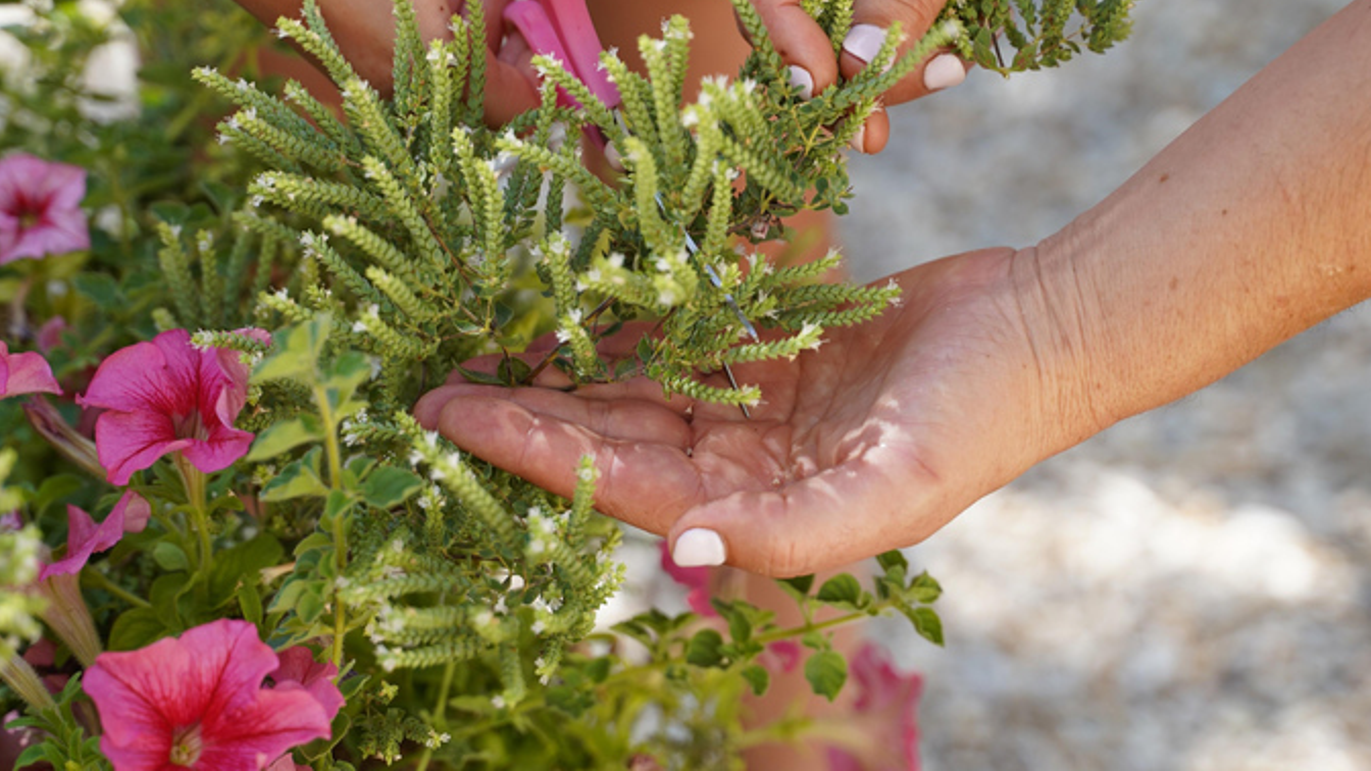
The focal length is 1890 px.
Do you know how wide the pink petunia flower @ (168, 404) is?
1.7 in
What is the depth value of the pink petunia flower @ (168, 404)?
20.8 in
